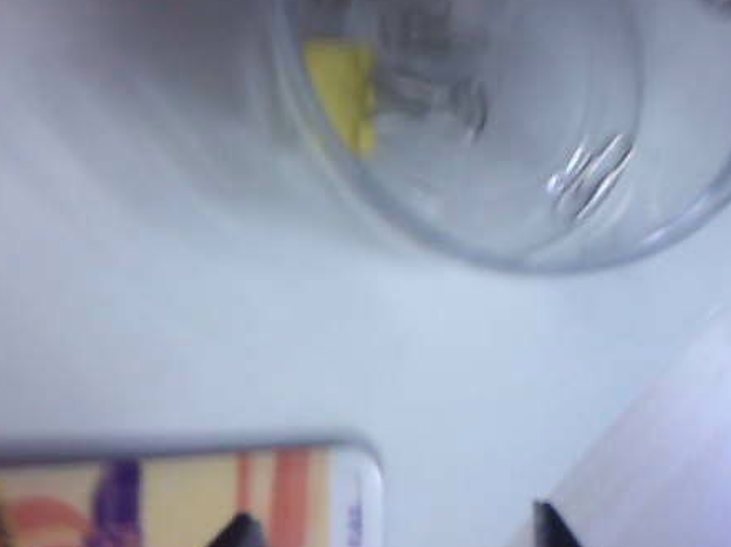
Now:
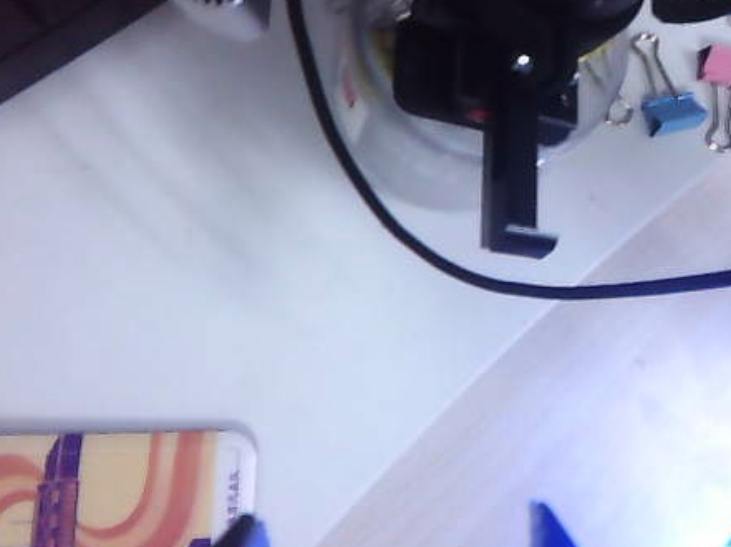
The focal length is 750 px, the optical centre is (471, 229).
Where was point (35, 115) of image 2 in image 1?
out of view
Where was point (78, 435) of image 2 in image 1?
[131, 462]
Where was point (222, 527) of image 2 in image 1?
out of view
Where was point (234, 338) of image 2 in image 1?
[343, 313]
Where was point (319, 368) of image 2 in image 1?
[461, 351]
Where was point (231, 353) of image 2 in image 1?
[339, 334]
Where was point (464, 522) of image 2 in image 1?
[621, 508]
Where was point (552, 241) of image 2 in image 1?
moved
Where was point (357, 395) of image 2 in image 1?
[513, 386]
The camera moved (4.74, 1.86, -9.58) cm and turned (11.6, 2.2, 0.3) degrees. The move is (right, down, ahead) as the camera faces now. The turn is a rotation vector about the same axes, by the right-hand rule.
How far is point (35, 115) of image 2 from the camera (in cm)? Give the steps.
In image 1: out of view, so can't triangulate
Depth ~ 27.1 cm
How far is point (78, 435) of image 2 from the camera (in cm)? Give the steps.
In image 1: (131, 462)
Lens distortion: small
Without the rotation = (131, 462) rotated by (-11.6, -2.2, -0.3) degrees = (64, 651)
Parallax in y = 651 - 435 = 216 px
Pixels from centre = 651 - 229 = 422 px
Depth = (focal length * move down - pixels from centre * move ahead) / parallax = (750 * 1.86 - 422 * (-9.58)) / 216 = (1395 - (-4042.76)) / 216 = 5437.76 / 216 = 25.2 cm
